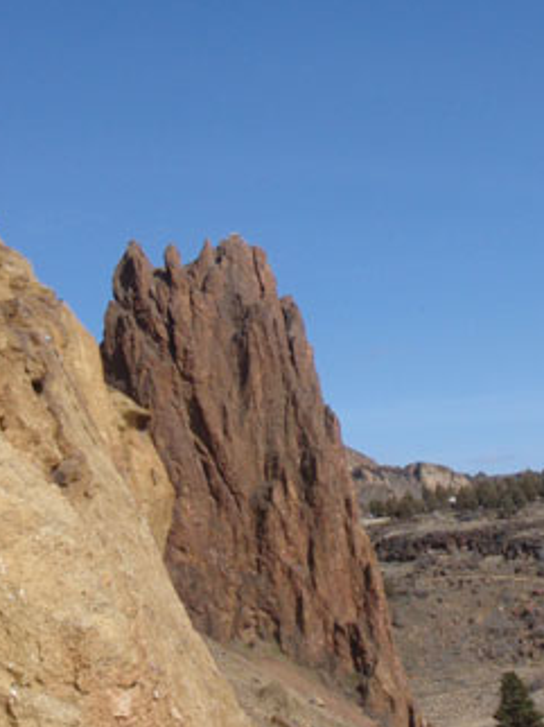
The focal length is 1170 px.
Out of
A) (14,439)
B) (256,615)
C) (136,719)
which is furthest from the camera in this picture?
(256,615)

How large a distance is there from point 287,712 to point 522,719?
1275 cm

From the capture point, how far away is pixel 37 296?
49.5 feet

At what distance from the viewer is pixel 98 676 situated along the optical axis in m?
6.63

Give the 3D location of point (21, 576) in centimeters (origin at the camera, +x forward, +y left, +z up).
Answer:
(671, 138, -117)

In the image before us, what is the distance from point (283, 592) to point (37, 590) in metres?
57.1

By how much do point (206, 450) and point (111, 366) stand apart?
7080 millimetres

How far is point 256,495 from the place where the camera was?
65.2 meters

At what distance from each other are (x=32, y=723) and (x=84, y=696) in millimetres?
334

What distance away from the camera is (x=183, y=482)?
63.2 meters

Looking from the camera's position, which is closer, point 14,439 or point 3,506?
point 3,506

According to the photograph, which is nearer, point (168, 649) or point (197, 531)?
point (168, 649)

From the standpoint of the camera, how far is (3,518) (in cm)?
686

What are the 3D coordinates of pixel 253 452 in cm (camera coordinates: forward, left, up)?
(6627, 97, -488)

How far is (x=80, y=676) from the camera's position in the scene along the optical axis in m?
6.57

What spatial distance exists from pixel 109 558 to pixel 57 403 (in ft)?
10.0

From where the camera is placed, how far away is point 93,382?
16618 millimetres

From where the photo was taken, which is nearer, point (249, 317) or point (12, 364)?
point (12, 364)

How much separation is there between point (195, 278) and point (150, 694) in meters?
63.6

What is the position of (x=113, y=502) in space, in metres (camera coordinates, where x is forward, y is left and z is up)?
(10.13, 1.33, -1.15)

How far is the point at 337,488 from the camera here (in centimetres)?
6686

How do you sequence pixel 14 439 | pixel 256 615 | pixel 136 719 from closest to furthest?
pixel 136 719 → pixel 14 439 → pixel 256 615

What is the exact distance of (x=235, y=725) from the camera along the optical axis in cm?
1042
